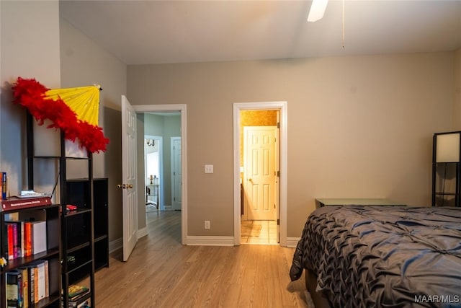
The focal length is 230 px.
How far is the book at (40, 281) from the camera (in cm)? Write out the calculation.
Opposite edges: (39, 262), (39, 300)
True span ≈ 23.3 cm
Span in the image = 300 − 262 = 38 px
Depth = focal length × true span / span in the image = 230 × 23.3 / 38 = 141.0 cm
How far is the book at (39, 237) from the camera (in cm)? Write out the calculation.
Opposite edges: (38, 221), (39, 253)
True span ≈ 19.7 cm
Span in the image = √((39 − 38)² + (253 − 221)²) = 32 px
Depth = focal length × true span / span in the image = 230 × 19.7 / 32 = 141.6 cm
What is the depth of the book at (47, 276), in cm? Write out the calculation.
Opposite edges: (46, 260), (47, 297)
True span ≈ 23.2 cm
Span in the image = √((47 − 46)² + (297 − 260)²) = 37 px
Depth = focal length × true span / span in the image = 230 × 23.2 / 37 = 144.2 cm
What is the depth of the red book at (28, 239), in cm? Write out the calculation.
Opposite edges: (27, 221), (28, 256)
True span ≈ 20.3 cm
Span in the image = √((28 − 27)² + (256 − 221)²) = 35 px
Depth = focal length × true span / span in the image = 230 × 20.3 / 35 = 133.4 cm
